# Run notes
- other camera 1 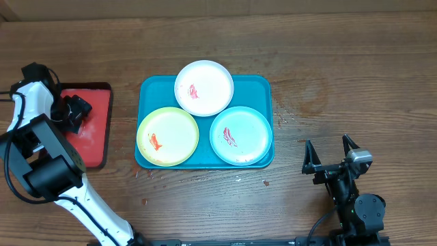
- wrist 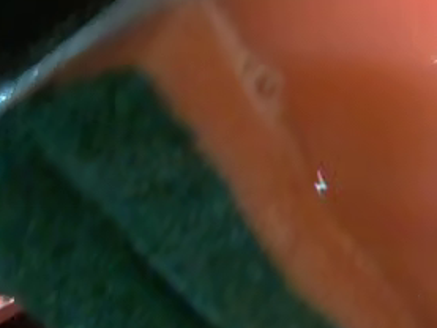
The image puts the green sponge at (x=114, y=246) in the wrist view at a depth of 79 millimetres.
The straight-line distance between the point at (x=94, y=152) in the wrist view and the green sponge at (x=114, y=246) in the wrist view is 14 millimetres.
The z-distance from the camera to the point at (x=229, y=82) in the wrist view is 76 millimetres.
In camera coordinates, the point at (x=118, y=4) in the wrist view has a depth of 81 millimetres.
